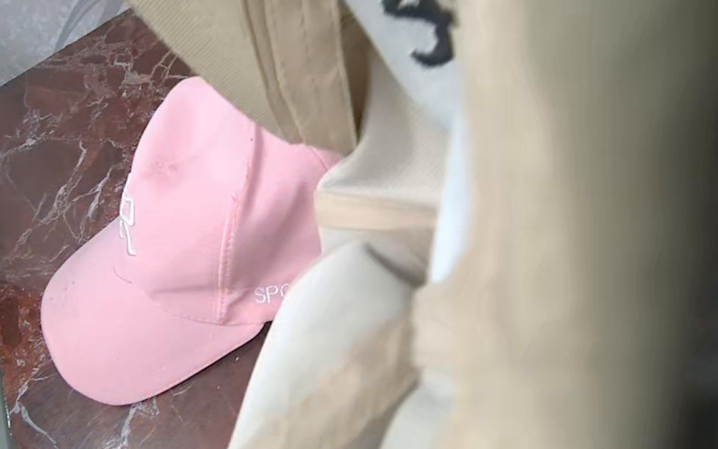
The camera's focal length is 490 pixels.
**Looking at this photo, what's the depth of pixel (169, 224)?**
Roughly 28.5 cm

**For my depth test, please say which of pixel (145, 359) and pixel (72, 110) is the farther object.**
Pixel (72, 110)

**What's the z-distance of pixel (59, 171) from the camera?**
Roughly 45.7 cm

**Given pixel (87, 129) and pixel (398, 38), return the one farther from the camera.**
Pixel (87, 129)

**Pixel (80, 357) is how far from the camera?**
Roughly 31.6 cm

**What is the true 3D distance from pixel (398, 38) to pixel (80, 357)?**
Roughly 31.3 cm

